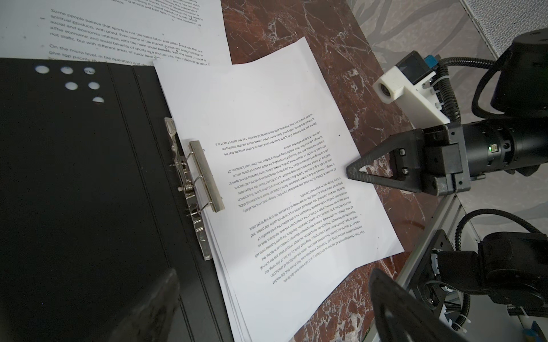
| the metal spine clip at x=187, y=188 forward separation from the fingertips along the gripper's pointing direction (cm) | 9.9 |
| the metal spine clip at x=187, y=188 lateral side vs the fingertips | left |
